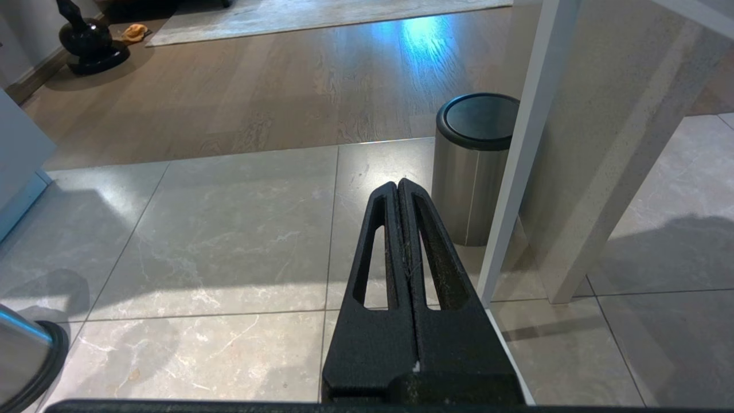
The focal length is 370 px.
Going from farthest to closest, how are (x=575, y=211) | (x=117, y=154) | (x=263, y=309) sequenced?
(x=117, y=154)
(x=263, y=309)
(x=575, y=211)

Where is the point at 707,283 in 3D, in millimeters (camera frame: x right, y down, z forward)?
(754, 162, 814)

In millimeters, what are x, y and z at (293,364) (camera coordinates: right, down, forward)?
(-161, 323, 770)

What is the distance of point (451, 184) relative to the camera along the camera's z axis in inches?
32.42

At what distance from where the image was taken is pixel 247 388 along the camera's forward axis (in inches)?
29.46

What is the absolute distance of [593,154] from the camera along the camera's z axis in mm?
604

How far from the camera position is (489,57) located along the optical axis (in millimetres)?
1530

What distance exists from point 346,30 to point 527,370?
1.712 m

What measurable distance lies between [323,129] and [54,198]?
916 mm

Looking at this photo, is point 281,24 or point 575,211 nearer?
point 575,211

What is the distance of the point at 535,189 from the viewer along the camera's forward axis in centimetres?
83.9

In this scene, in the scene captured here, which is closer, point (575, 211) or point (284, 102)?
point (575, 211)

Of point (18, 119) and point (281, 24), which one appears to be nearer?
point (18, 119)

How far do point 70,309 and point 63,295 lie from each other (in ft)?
0.190

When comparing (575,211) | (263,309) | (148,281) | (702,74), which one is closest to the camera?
(702,74)

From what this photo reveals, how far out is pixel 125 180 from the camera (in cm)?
122.2

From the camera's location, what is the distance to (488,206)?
2.715 ft

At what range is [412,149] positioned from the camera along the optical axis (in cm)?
118.3

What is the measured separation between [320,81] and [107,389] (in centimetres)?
124.4

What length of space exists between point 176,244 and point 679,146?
1.506 meters

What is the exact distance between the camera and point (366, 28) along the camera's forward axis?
1.823 metres

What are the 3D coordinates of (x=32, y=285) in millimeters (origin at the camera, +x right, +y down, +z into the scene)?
(-902, 200, 968)

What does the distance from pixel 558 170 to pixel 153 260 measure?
1020 millimetres
